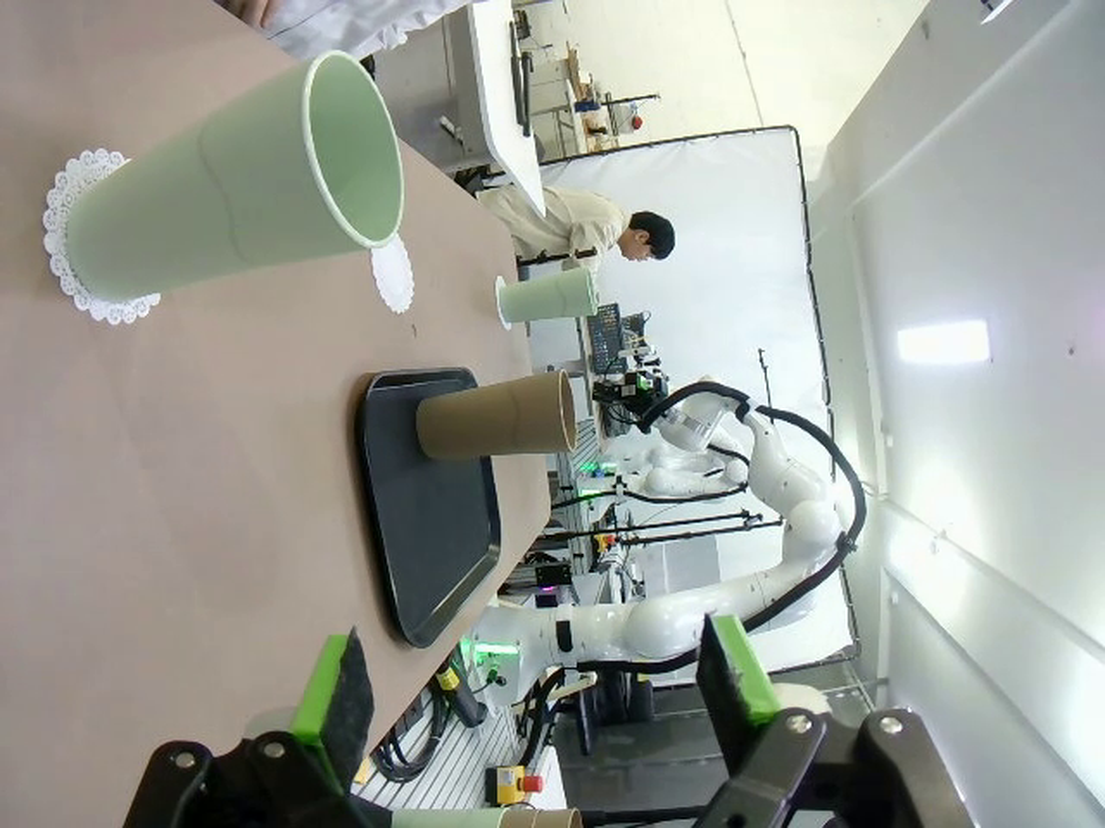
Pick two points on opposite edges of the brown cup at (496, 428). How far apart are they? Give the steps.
Actual span ≈ 7.1 cm
Edges: (491, 384), (500, 455)
Span in pixels = √((500 - 491)² + (455 - 384)²) = 72 px
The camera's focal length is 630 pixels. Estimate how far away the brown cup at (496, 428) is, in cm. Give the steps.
Depth = focal length × actual span / span in pixels = 630 × 7.1 / 72 = 62.1 cm
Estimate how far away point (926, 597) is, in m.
3.090
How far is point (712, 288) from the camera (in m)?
3.543
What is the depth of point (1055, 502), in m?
1.927
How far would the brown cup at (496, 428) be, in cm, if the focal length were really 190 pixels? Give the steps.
Depth = focal length × actual span / span in pixels = 190 × 7.1 / 72 = 18.7 cm
